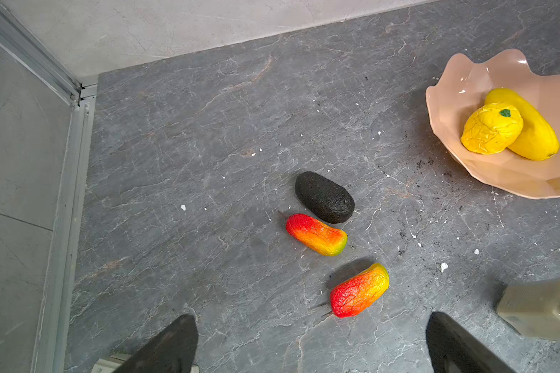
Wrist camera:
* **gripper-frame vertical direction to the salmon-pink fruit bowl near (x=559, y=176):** Down
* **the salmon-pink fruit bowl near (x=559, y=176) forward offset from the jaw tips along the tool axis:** 0.25 m
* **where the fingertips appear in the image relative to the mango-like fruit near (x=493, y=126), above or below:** Below
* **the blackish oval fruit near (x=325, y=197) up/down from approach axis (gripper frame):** Down 0.06 m
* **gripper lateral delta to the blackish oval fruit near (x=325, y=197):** Right 0.02 m
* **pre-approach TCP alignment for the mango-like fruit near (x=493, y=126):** Right 0.26 m, up 0.02 m
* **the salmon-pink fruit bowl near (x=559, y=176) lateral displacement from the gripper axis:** Right 0.36 m
